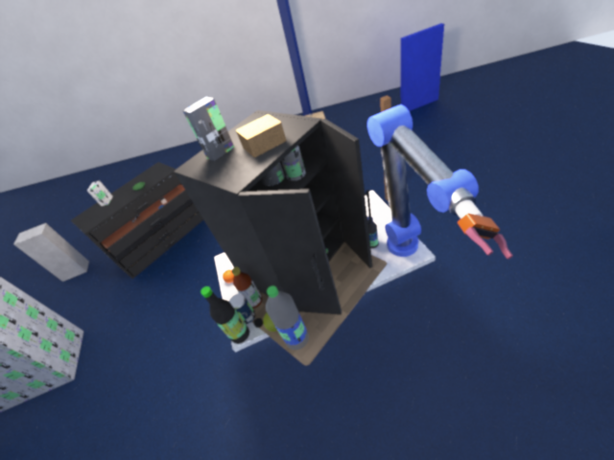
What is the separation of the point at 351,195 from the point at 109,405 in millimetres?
2039

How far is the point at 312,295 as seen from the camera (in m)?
1.08

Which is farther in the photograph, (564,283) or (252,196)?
(564,283)

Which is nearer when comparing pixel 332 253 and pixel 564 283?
pixel 332 253

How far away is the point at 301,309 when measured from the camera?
1.17m

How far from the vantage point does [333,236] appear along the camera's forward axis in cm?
139.8

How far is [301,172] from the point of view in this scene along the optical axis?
101.3 centimetres

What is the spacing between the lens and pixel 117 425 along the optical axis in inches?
72.56

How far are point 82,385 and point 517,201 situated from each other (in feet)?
11.01

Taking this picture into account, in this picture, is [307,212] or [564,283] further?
[564,283]

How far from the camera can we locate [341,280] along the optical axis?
4.117ft

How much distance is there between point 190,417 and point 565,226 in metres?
2.70

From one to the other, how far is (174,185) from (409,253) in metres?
2.17

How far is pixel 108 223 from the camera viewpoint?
2381 millimetres

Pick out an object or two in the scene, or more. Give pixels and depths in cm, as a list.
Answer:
- can (243, 308): 113.7 cm
- box (261, 135): 88.3 cm
- bottle (226, 317): 103.7 cm

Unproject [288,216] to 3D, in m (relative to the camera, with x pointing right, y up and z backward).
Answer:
(-0.049, 0.036, -0.813)

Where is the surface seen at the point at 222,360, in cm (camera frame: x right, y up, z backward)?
(-54.2, -83.6, -198.8)

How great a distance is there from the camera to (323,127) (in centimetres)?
99.5
